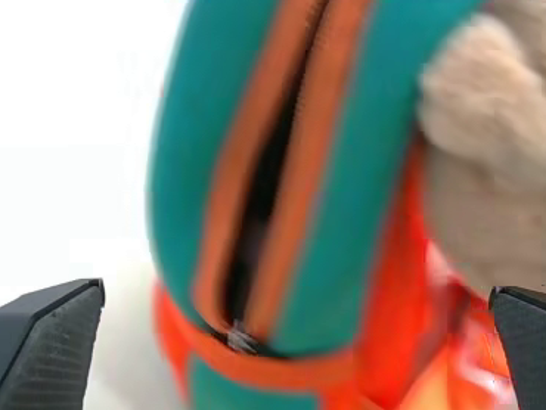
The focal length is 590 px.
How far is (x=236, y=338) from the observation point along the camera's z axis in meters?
0.150

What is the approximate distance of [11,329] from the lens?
0.237 feet

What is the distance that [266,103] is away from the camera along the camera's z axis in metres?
0.123

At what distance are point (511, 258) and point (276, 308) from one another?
0.055 metres

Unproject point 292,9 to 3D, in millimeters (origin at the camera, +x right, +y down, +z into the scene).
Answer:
(4, -37, 116)

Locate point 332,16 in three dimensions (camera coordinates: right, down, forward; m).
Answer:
(0.011, -0.036, 0.116)

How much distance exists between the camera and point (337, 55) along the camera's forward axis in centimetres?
11.7

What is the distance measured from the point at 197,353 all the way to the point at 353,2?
10.2 cm

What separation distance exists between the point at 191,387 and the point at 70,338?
0.320 ft

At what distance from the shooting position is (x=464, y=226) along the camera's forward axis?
0.442 feet

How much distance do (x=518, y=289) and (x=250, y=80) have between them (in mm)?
65

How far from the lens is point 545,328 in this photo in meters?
0.087

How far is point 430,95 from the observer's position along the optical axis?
11.8 centimetres

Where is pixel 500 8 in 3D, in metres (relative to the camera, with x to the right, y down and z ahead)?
(0.046, -0.040, 0.124)

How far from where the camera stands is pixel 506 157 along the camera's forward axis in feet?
0.392

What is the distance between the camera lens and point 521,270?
0.129 metres

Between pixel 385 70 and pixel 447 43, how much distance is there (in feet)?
0.043

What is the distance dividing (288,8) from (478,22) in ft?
0.125
